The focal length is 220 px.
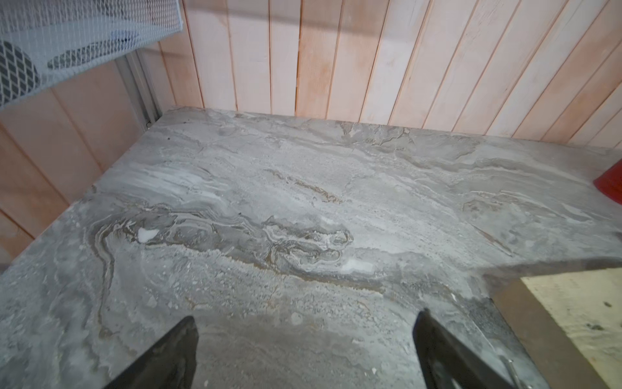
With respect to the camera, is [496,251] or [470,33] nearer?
[496,251]

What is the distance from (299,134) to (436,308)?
312 millimetres

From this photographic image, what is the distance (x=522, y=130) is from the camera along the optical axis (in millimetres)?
476

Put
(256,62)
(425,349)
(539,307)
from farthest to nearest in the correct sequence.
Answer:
(256,62)
(539,307)
(425,349)

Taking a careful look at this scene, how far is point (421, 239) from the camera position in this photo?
0.854ft

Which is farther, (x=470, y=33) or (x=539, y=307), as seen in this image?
(x=470, y=33)

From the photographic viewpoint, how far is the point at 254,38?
1.145 ft

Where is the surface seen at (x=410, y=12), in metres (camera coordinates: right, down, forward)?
(0.164, -0.272, 0.339)

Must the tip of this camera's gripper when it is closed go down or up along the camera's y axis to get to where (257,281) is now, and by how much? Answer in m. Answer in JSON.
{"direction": "down", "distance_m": 0.023}

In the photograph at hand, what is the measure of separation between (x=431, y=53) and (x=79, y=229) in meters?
0.545

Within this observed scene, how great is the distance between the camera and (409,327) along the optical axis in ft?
0.630

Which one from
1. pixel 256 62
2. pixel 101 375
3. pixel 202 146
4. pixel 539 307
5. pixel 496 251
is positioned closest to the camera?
pixel 101 375

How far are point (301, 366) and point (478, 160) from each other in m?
0.435

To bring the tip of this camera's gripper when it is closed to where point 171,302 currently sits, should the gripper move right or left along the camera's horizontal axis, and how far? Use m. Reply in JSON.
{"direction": "left", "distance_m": 0.115}

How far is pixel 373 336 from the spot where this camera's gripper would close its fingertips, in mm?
121

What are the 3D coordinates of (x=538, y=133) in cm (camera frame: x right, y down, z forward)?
(51.7, -13.6, 48.2)

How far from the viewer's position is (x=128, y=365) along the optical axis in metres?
0.156

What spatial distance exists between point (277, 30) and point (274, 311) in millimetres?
375

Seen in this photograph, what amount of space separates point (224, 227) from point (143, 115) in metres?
0.301

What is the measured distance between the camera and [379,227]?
0.267 metres

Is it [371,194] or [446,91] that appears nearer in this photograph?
[371,194]

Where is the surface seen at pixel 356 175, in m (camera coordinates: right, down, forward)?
(0.077, -0.033, 0.332)

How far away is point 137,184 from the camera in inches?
10.85

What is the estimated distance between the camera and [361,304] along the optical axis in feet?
0.662

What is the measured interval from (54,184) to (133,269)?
0.593 feet

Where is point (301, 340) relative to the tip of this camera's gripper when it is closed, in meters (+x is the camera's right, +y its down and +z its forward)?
(-0.003, 0.058, 0.082)

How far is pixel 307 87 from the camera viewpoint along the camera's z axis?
1.315 feet
